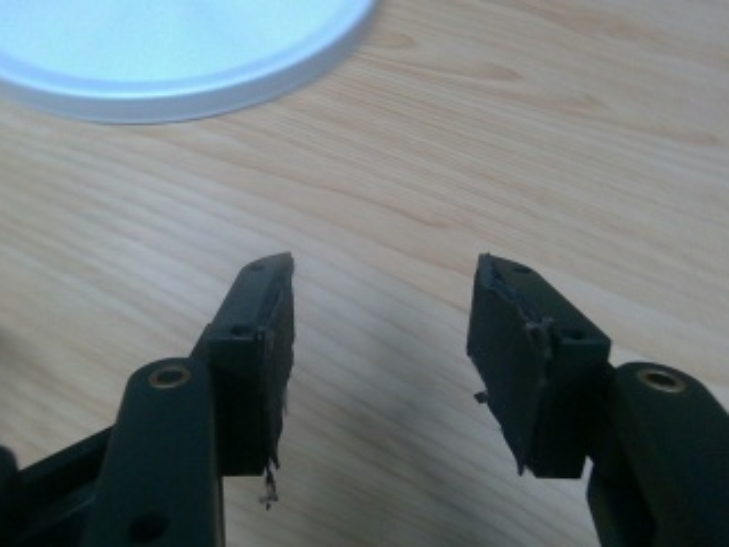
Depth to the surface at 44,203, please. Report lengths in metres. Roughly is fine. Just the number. 0.17
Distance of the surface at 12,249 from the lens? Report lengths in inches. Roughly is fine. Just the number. 6
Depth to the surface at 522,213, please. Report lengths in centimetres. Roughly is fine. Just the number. 18
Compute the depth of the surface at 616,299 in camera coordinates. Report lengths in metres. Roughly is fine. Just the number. 0.17
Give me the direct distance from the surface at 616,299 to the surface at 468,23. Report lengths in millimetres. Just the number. 153
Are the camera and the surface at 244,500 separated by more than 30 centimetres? Nope
